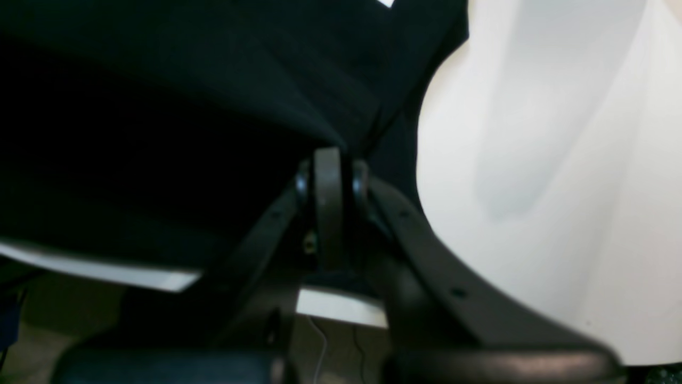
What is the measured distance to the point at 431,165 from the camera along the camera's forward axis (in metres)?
0.200

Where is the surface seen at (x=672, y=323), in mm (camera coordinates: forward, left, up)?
(271, -316, -125)

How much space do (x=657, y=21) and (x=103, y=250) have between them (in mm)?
436

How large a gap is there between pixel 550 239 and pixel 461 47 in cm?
16.2

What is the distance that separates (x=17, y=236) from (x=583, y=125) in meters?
0.363

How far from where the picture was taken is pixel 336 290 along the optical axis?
181 mm

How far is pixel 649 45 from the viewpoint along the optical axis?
0.793ft

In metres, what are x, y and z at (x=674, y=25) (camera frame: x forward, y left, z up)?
(0.248, -0.292, 0.146)

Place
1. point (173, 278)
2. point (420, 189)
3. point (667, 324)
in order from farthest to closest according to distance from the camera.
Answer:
point (667, 324), point (420, 189), point (173, 278)

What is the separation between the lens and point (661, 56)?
246mm

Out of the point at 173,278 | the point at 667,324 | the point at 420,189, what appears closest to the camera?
the point at 173,278

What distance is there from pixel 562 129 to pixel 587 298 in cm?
14.2

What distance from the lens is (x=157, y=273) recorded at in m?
0.148

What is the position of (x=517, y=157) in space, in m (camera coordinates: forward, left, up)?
(0.216, -0.131, 0.026)

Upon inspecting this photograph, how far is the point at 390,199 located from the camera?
0.090m

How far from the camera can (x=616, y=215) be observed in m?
0.244

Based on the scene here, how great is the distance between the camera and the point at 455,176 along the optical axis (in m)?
0.205

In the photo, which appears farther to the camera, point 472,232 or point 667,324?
point 667,324

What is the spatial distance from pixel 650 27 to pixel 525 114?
0.152 meters

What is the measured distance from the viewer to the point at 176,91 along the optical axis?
138 millimetres

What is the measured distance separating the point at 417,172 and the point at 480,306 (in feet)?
0.493

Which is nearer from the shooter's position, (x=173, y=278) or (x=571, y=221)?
(x=173, y=278)
